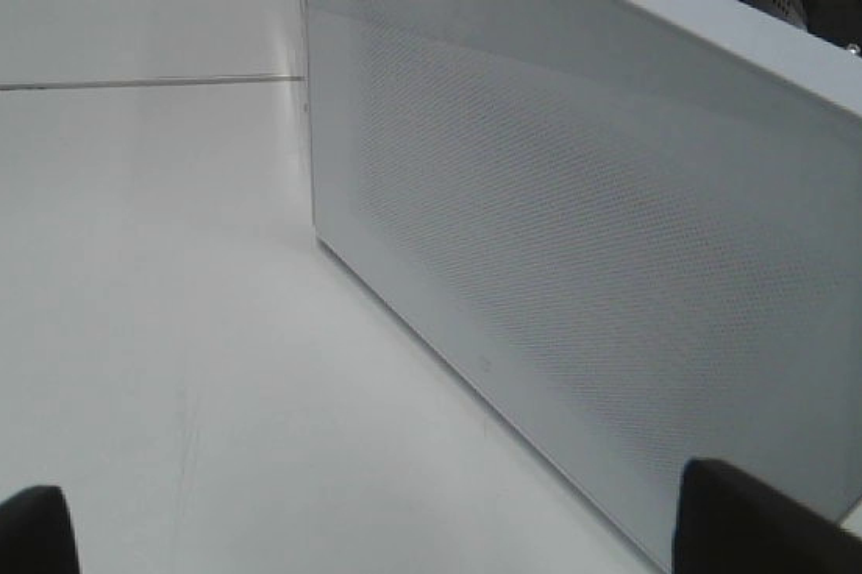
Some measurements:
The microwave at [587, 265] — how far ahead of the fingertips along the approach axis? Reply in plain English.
Ignoring sideways offset, the microwave at [587, 265] is ahead of the fingertips along the approach axis by 8.8 in.
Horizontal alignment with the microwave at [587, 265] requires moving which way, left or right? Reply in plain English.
The microwave at [587, 265] is positioned to the gripper's right.
